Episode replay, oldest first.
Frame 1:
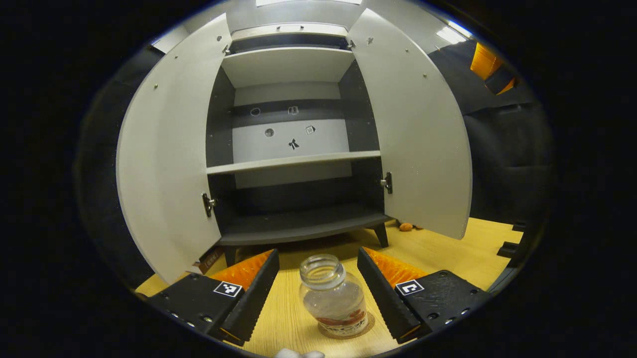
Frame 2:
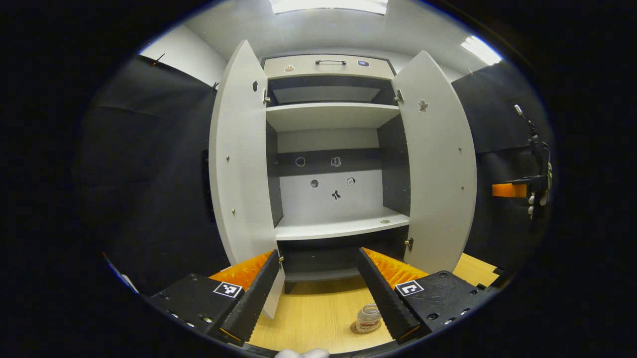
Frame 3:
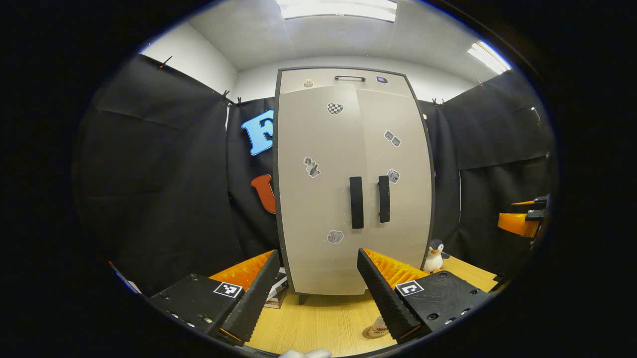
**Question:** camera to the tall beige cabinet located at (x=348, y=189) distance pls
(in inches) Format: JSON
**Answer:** {"answer_in": 16.4}

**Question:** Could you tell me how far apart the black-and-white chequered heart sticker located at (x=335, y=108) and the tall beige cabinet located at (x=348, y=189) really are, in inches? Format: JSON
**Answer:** {"answer_in": 10.3}

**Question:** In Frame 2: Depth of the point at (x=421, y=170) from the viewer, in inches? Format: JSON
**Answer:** {"answer_in": 16.5}

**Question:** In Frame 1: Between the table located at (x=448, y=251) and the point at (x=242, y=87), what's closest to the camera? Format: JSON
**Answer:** {"answer": "table located at (x=448, y=251)"}

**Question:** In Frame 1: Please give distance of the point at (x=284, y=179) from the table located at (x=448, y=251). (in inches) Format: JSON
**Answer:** {"answer_in": 25.4}

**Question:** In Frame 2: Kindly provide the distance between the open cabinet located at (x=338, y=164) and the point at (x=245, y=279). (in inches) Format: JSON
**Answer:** {"answer_in": 26.0}

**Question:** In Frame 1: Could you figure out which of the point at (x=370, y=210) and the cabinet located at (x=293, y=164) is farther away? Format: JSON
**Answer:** {"answer": "point at (x=370, y=210)"}

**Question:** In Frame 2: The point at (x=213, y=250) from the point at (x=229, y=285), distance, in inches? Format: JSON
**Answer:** {"answer_in": 40.9}

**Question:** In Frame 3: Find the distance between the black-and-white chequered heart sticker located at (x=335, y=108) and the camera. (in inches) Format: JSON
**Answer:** {"answer_in": 16.2}

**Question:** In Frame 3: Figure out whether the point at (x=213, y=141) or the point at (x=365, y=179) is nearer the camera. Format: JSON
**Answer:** {"answer": "point at (x=365, y=179)"}

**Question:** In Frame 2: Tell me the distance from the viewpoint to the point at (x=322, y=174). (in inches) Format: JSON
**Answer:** {"answer_in": 27.9}

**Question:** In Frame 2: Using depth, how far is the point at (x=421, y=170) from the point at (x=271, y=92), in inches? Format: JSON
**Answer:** {"answer_in": 23.6}

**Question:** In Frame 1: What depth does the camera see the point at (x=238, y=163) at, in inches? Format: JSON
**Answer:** {"answer_in": 13.0}

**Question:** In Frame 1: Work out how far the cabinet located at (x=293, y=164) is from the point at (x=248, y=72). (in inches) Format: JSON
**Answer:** {"answer_in": 19.0}

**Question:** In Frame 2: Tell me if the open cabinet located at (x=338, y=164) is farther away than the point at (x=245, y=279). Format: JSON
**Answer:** {"answer": true}

